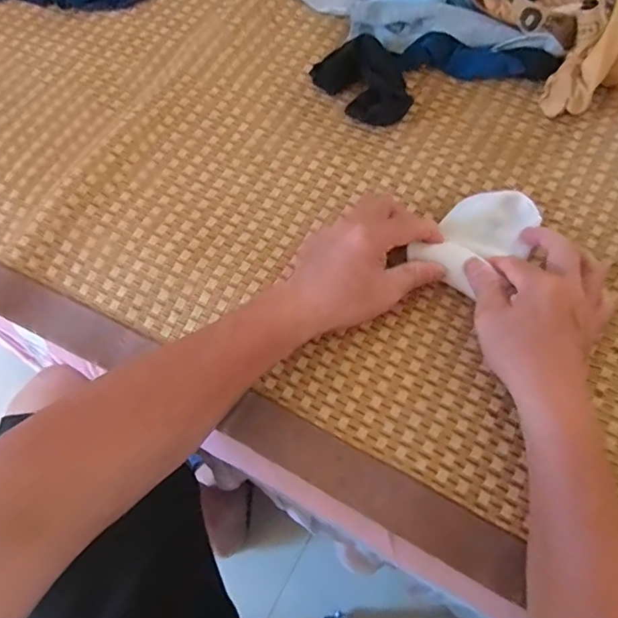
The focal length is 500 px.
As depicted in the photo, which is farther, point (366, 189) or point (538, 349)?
point (366, 189)

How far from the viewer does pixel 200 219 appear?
0.503 meters

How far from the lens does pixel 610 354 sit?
0.415 m

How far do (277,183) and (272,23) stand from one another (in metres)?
0.225

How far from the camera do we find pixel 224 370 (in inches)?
14.28

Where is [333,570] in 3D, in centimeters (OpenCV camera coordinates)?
(4.3, 44.9, 84.5)

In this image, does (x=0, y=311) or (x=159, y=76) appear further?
(x=159, y=76)

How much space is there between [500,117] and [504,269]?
197mm

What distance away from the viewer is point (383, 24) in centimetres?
53.7

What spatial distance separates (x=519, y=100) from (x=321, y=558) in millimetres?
764

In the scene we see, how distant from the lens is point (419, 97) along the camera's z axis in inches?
21.15

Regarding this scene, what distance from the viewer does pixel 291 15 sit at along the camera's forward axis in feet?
1.982

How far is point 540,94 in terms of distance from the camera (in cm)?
52.0

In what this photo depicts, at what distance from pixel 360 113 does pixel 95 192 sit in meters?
0.282

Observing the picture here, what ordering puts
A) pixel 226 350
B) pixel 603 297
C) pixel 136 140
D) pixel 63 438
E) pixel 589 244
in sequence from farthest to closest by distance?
1. pixel 136 140
2. pixel 589 244
3. pixel 603 297
4. pixel 226 350
5. pixel 63 438

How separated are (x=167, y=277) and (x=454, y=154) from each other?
1.002 ft

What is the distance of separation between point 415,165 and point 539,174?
124mm

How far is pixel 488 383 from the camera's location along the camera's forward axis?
415mm

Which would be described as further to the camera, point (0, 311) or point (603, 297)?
point (0, 311)

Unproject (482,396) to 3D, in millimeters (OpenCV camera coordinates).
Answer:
(147, 74, 410)

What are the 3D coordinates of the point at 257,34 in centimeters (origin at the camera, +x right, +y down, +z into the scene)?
(-5.8, -31.7, 59.3)

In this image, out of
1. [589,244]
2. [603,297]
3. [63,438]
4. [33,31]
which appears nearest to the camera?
[63,438]

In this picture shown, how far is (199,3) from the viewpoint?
627 mm
